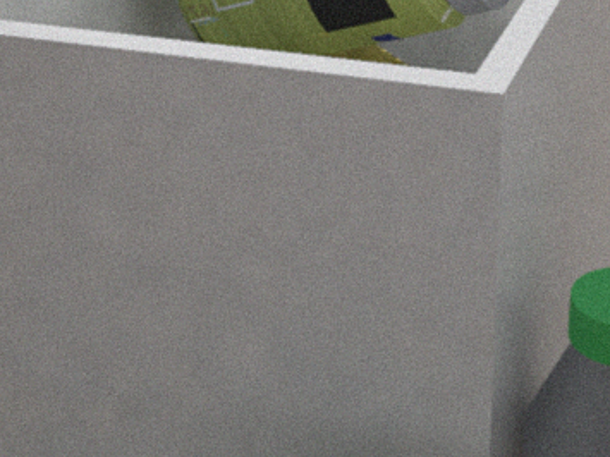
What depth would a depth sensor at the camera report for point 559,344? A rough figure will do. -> Maybe 0.45 m.
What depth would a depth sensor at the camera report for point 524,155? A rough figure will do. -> Maybe 0.34 m.
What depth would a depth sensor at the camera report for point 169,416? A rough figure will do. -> Maybe 0.39 m.
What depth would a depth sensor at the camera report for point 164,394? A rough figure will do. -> Maybe 0.39 m.
